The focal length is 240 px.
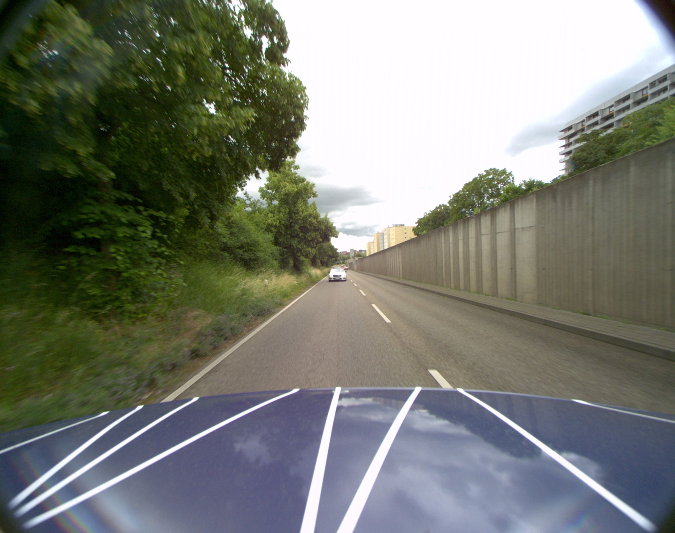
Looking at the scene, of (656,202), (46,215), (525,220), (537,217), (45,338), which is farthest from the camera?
(525,220)

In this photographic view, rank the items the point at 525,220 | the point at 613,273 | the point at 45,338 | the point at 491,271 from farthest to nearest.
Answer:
the point at 491,271 > the point at 525,220 > the point at 613,273 > the point at 45,338

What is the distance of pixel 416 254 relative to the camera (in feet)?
57.7

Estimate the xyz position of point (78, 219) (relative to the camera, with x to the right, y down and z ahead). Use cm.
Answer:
(-429, -82, 390)

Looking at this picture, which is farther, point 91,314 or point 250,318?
point 250,318

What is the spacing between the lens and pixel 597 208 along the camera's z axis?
514 centimetres

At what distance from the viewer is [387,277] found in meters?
27.4

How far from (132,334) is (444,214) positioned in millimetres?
80097

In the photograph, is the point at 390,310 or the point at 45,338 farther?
the point at 390,310

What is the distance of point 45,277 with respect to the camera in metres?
4.62

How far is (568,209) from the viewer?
5.81 meters

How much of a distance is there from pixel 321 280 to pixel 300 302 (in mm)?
16068

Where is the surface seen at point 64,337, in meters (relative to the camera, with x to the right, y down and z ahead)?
(-4.13, 1.03, 3.57)

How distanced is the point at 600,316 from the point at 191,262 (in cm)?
1154

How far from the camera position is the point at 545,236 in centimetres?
645

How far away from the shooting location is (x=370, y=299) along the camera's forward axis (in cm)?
1177

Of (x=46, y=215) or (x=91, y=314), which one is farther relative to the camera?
(x=46, y=215)

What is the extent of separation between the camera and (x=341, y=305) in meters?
9.99

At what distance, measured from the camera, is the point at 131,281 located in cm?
458

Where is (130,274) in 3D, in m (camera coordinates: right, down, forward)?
(-4.20, 0.11, 4.78)

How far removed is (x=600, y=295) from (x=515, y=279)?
2.55m

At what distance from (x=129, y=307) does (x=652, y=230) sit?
9973 mm

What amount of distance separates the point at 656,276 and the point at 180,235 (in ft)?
33.5
